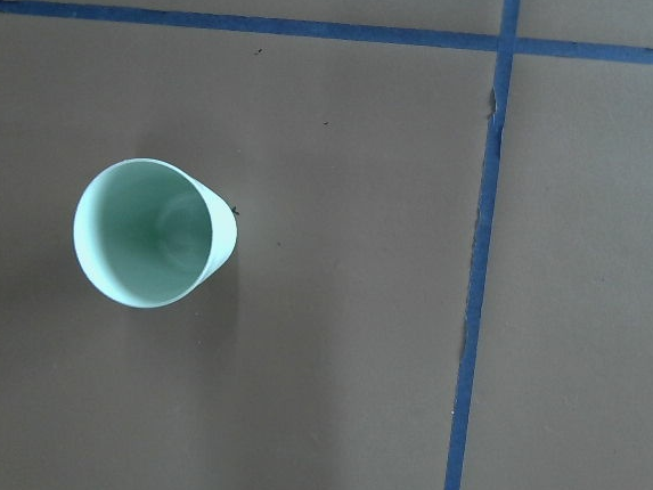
What's the distance from my viewpoint to the point at (650, 377)?
0.337 m.
What's the distance from my viewpoint to the point at (33, 135)?
0.363 m.
What's the distance from my viewpoint to the point at (225, 423)?
0.361 m.
What's the distance from my viewpoint to the point at (173, 443)?
0.365 m.
What's the distance from my viewpoint to the point at (634, 228)?
0.333 m.
What's the distance from my viewpoint to the point at (62, 161)?
0.362 m.
How distant is the point at (173, 443) from the point at (650, 377)?
0.320 m.
I'm wondering how far the point at (634, 228) is from the point at (33, 135).
0.403 m.
